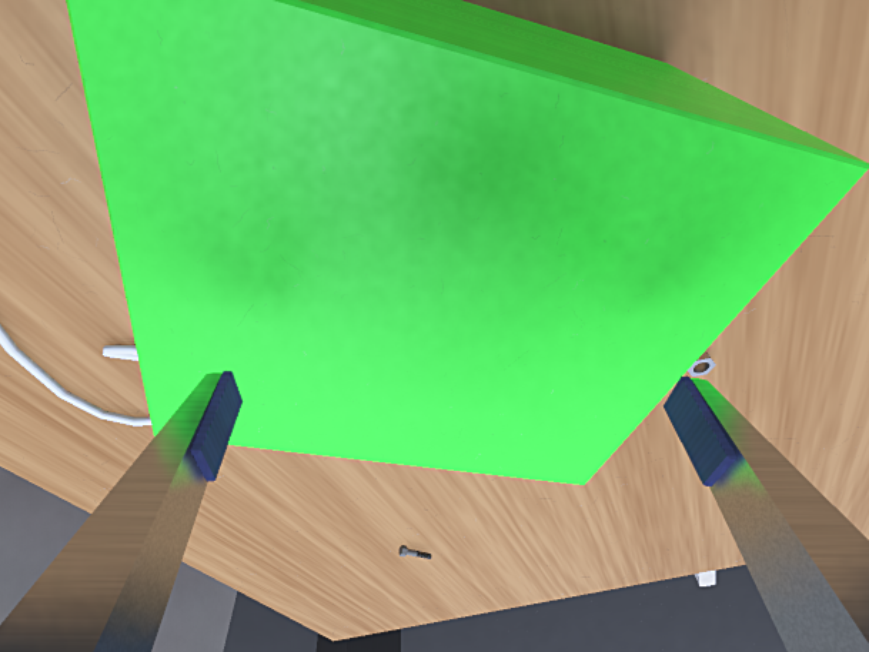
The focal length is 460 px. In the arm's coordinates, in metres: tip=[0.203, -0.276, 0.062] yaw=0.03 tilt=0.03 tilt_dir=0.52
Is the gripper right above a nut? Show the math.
Nut: pixel (701, 365)
Going straight down, the gripper lands at: (445, 314)
Error right in the image: about 0.156 m
Error up in the image: about -0.109 m
Image right, in the arm's axes = (cos(yaw), sin(yaw)) = (cos(0.03), sin(0.03)) = (1.000, 0.030)
Image up, in the arm's axes = (-sin(yaw), cos(yaw)) = (-0.030, 1.000)
Move = error right * image right + error up * image up = 0.156 * (1.000, 0.030) + (-0.109) * (-0.030, 1.000) = (0.159, -0.104) m
New position = tip + move = (0.203, -0.276) + (0.159, -0.104) = (0.362, -0.380) m
Distance to move = sqrt(0.159^2 + (-0.104)^2) = 0.190 m
Lined up (within 0.02 m)? 0.190 >= 0.02, so no
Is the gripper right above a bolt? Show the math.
Bolt: pixel (413, 552)
Going straight down, the gripper lands at: (445, 314)
Error right in the image: about 0.000 m
Error up in the image: about -0.329 m
Image right, in the arm's axes = (cos(yaw), sin(yaw)) = (cos(0.03), sin(0.03)) = (1.000, 0.030)
Image up, in the arm's axes = (-sin(yaw), cos(yaw)) = (-0.030, 1.000)
Move = error right * image right + error up * image up = 0.000 * (1.000, 0.030) + (-0.329) * (-0.030, 1.000) = (0.010, -0.329) m
New position = tip + move = (0.203, -0.276) + (0.010, -0.329) = (0.213, -0.605) m
Distance to move = sqrt(0.010^2 + (-0.329)^2) = 0.329 m
Lined up (within 0.02 m)? 0.329 >= 0.02, so no
